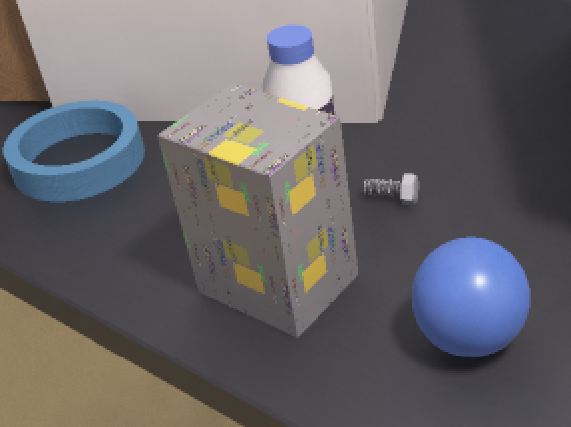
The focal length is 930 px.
Distance of the bolt at pixel x=394, y=189 relative to the box at pixel x=263, y=205? In millimetres, please. Just the number.
161
For this image, determine the depth of the box at pixel x=263, y=205. In millimetres, please. Just the number.
502
How far is the bolt at pixel x=394, y=189 from me, looking through this camera? In millimetres, please. Just the number.
637
